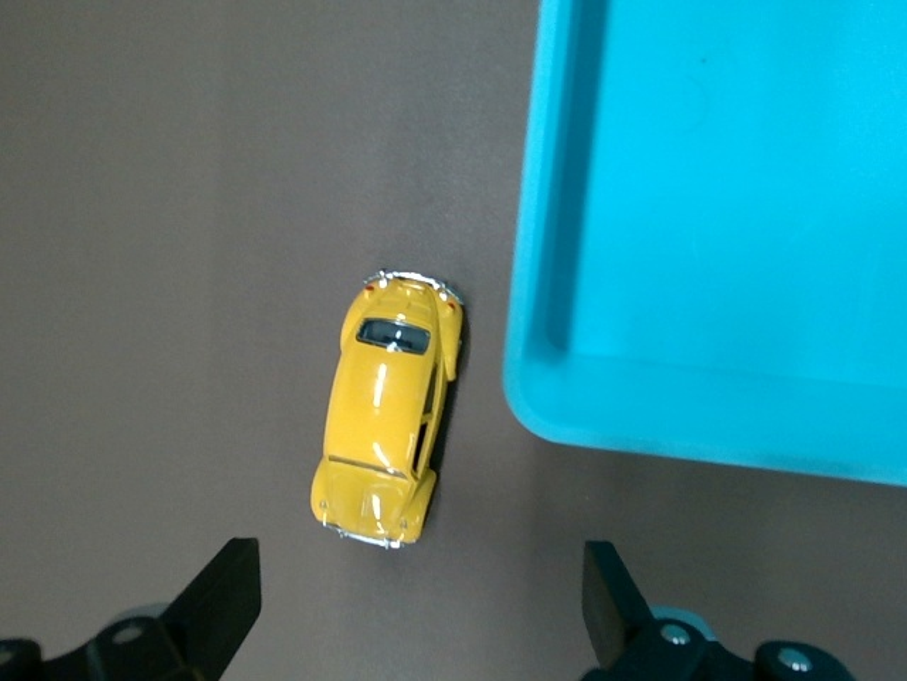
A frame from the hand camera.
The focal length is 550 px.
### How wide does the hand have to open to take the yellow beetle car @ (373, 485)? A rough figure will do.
4 centimeters.

